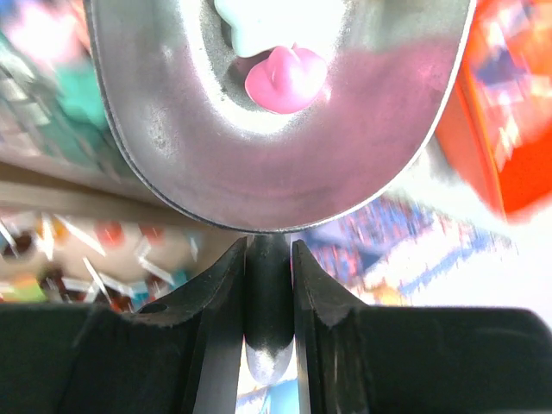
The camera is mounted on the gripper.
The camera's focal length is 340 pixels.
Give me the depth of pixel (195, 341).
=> 61 millimeters.
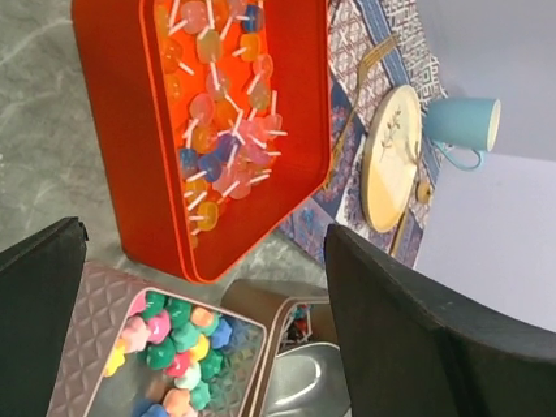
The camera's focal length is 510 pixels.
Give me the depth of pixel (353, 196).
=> 653 millimeters.
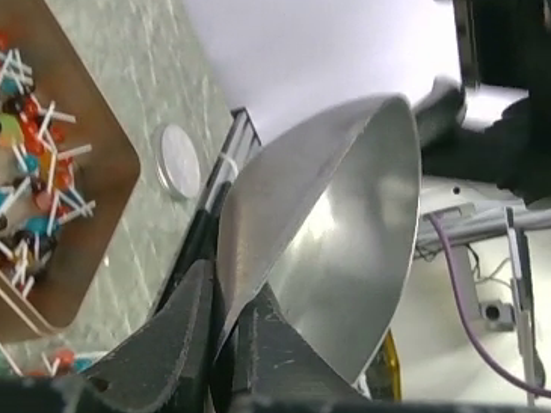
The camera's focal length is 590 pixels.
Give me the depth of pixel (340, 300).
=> 215 millimeters.
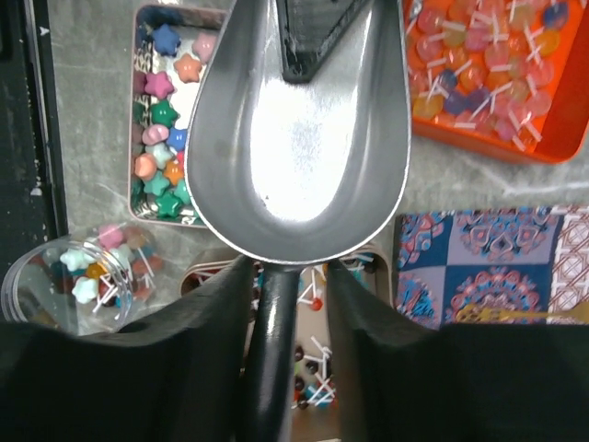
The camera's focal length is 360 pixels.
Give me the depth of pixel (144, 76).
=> 311 millimeters.
